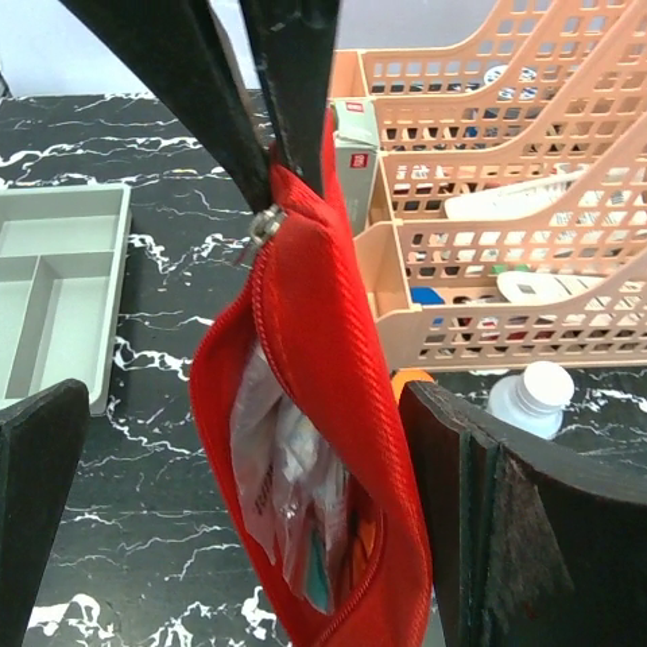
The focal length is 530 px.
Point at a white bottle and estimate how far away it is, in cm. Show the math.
Position in the image: (530, 401)
Edges: (501, 380), (564, 407)
Size in pixels = sqrt((564 - 501)**2 + (407 - 380)**2) = 69 px
Real size ~ 4.4 cm
Depth = focal length * real size / size in pixels = 530 * 4.4 / 69 = 33.8 cm
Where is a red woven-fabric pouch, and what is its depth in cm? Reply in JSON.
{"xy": [302, 302], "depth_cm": 10.2}
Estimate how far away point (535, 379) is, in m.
0.315
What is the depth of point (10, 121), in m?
0.629
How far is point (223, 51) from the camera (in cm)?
10.4
